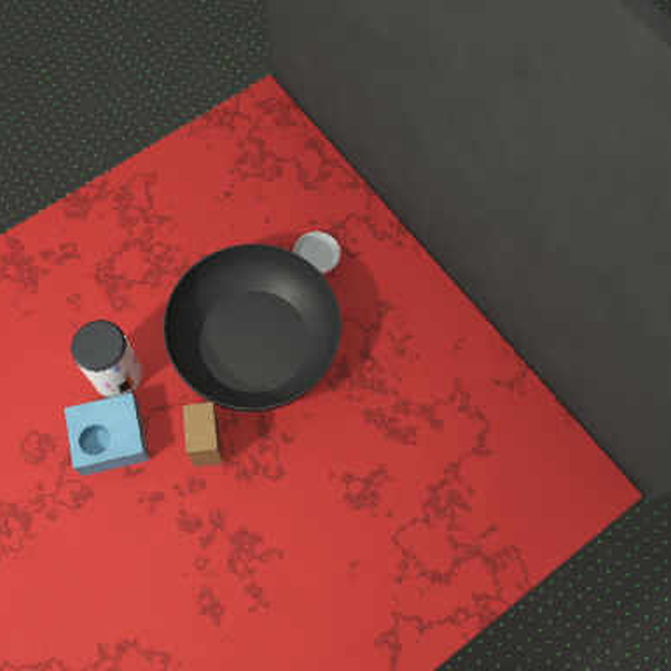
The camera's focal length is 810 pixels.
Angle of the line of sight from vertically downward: 21°
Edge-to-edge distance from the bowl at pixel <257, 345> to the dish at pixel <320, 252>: 0.027 m
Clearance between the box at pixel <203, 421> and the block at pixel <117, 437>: 0.056 m
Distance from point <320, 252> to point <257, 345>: 0.165 m
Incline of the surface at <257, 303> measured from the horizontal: 0°
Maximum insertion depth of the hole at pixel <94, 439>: 0.026 m
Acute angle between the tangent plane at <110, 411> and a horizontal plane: 0°
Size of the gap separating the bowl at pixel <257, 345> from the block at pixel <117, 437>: 0.061 m
